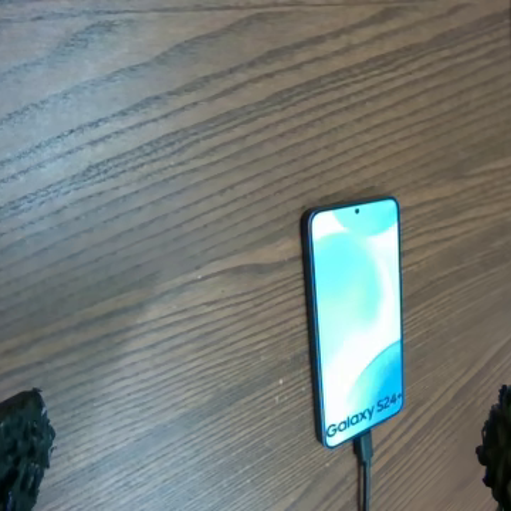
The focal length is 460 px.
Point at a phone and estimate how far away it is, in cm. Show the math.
Position in the image: (356, 320)
Edges: (350, 203), (356, 435)
Apparent size = sqrt((356 - 350)^2 + (435 - 203)^2) = 232 px
Actual size ≈ 15.6 cm
Depth = focal length * actual size / apparent size = 460 * 15.6 / 232 = 30.9 cm
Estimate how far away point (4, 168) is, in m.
0.183
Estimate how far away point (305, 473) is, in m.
0.300
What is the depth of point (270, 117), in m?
0.250
